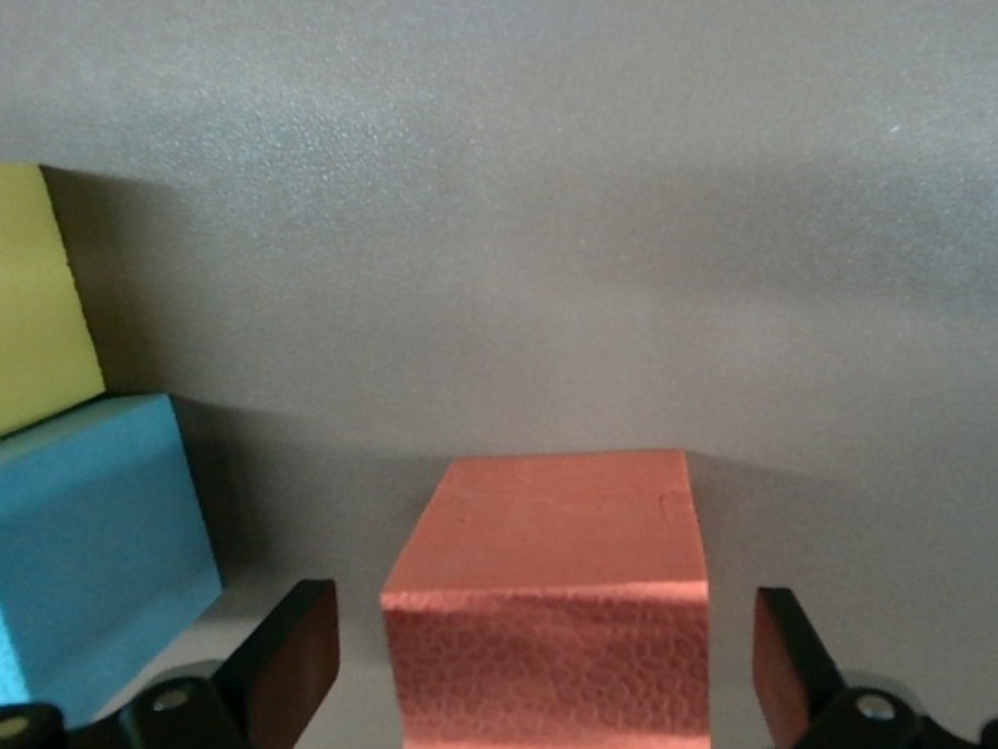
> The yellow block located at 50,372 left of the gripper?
yes
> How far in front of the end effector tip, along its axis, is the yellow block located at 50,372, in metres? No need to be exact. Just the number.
0.01
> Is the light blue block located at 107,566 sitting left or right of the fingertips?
left
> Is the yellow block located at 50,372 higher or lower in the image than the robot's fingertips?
higher
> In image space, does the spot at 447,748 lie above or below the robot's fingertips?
below
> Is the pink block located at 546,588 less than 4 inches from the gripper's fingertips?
yes
